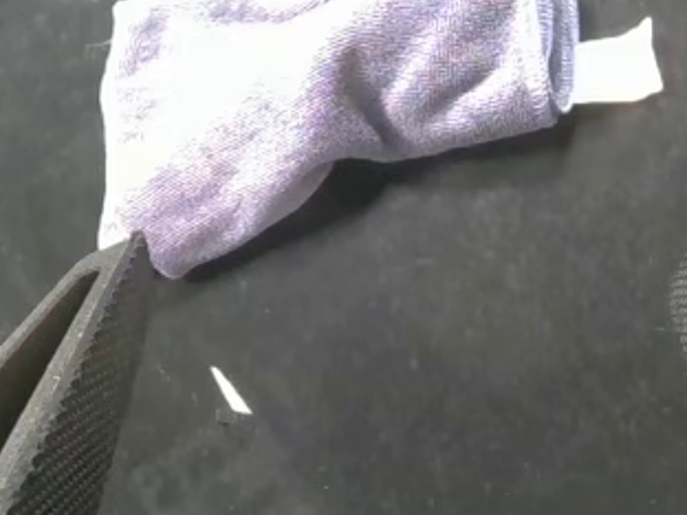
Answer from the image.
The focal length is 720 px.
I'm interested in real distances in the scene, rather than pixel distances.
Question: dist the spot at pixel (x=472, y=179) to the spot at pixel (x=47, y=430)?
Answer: 18.4 centimeters.

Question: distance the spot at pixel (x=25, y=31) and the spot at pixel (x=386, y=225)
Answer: 20.5 centimeters.

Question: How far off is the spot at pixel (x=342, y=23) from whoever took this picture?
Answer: 23.4 centimeters.

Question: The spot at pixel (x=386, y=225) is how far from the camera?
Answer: 24.6 centimeters.

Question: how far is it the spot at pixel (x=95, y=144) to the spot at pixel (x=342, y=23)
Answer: 12.2 centimeters.

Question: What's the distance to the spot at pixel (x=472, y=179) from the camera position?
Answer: 24.3 centimeters.

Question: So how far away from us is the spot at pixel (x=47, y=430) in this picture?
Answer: 8.4 centimeters.

